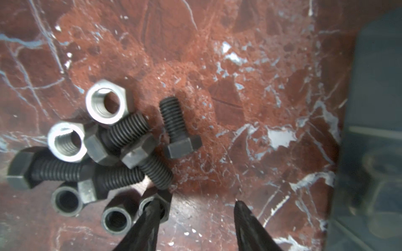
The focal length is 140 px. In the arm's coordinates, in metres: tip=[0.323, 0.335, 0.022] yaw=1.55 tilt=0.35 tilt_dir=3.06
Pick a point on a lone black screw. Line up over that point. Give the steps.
Lone black screw: at (177, 128)
Spot straight below the gripper: (193, 195)
Offset right in the image ≈ -0.010 m
Offset up in the image ≈ 0.050 m
Image right, in the arm's axes = (cos(yaw), sin(yaw)) = (cos(1.55), sin(1.55)) = (0.021, 1.000)
Image up, in the arm's axes = (-sin(yaw), cos(yaw)) = (-1.000, 0.021)
Move = offset right * image right + offset up * image up = -0.010 * (0.021, 1.000) + 0.050 * (-1.000, 0.021) = (-0.050, -0.009) m
Target = tip + move = (0.323, 0.335) + (-0.050, -0.009) = (0.273, 0.326) m
Distance to move = sqrt((-0.050)^2 + (-0.009)^2) = 0.051 m
Lined up to begin with (within 0.02 m)? 0.051 >= 0.02, so no
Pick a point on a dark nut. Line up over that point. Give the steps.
Dark nut: at (166, 200)
Spot straight below the gripper: (193, 195)
Offset right in the image ≈ -0.019 m
Offset up in the image ≈ 0.003 m
Image right, in the arm's axes = (cos(yaw), sin(yaw)) = (cos(1.55), sin(1.55)) = (0.021, 1.000)
Image up, in the arm's axes = (-sin(yaw), cos(yaw)) = (-1.000, 0.021)
Move = offset right * image right + offset up * image up = -0.019 * (0.021, 1.000) + 0.003 * (-1.000, 0.021) = (-0.003, -0.019) m
Target = tip + move = (0.323, 0.335) + (-0.003, -0.019) = (0.320, 0.316) m
Distance to move = sqrt((-0.003)^2 + (-0.019)^2) = 0.019 m
Lined up to begin with (within 0.02 m)? 0.019 < 0.02, so yes
